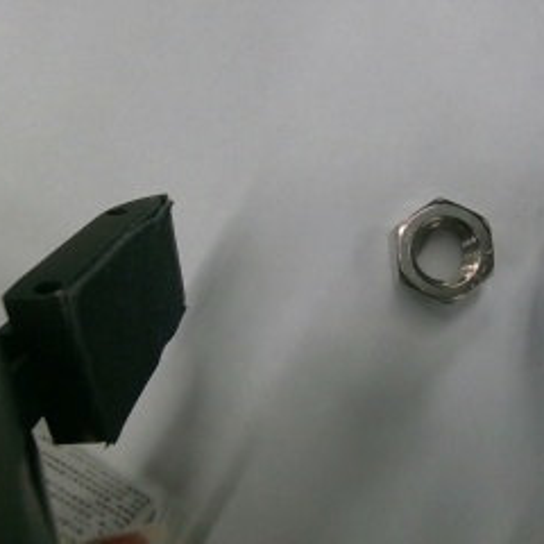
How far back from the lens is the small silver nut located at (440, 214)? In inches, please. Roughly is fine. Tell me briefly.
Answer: Looks like 4 inches.
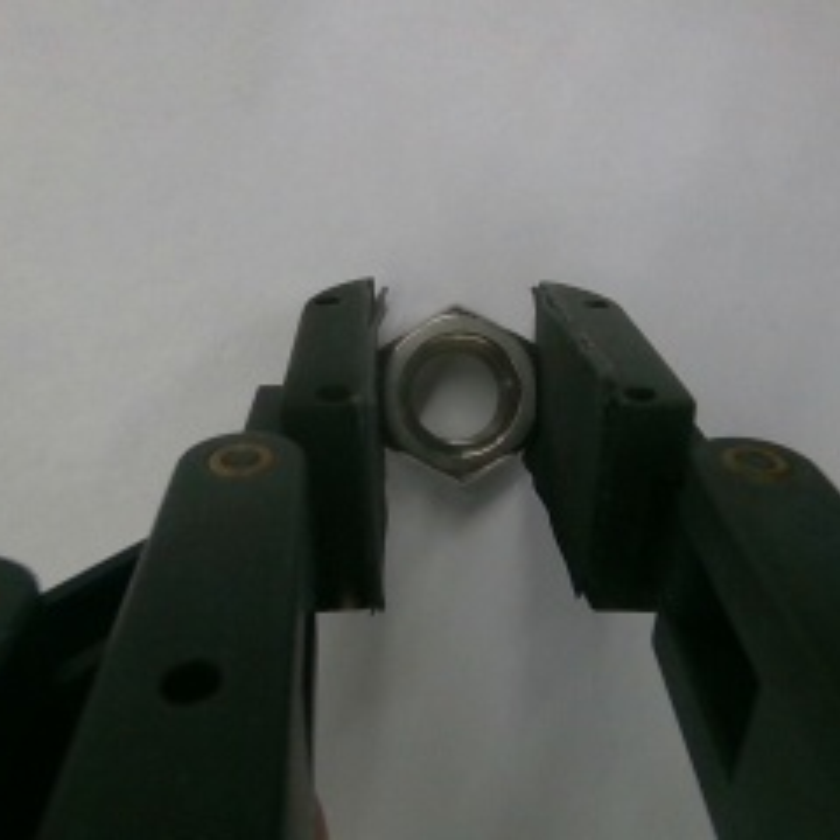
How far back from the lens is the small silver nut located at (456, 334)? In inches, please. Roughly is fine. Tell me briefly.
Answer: Looks like 4 inches.
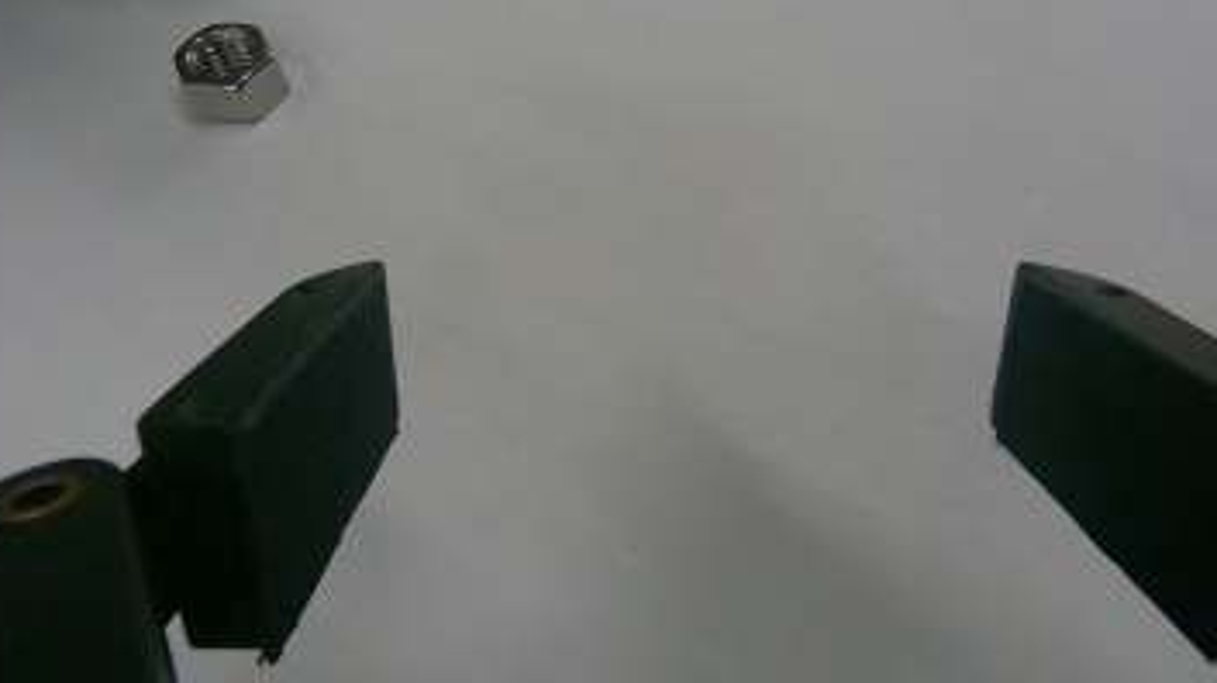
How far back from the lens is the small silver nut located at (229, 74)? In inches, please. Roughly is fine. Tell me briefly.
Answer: Looks like 7 inches.
